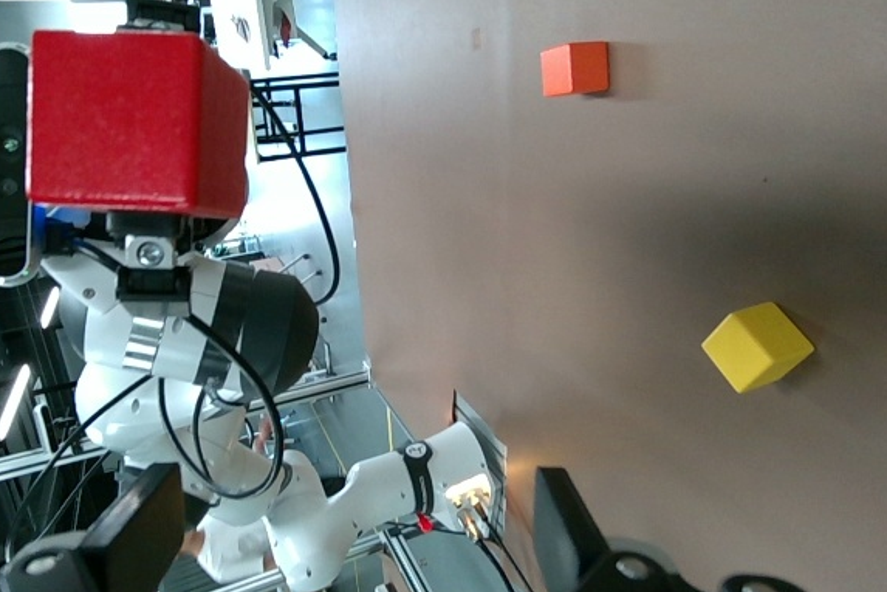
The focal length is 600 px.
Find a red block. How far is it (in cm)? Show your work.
Position in the image: (138, 113)
Edges: (30, 120), (247, 126)
Size in pixels = √((247 − 30)² + (126 − 120)²) = 217 px
Actual size ≈ 6.5 cm
Distance from the camera = focal length × actual size ÷ size in pixels = 600 × 6.5 ÷ 217 = 18.0 cm
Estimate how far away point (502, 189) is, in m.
0.854
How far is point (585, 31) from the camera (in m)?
0.634
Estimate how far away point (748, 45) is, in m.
0.468
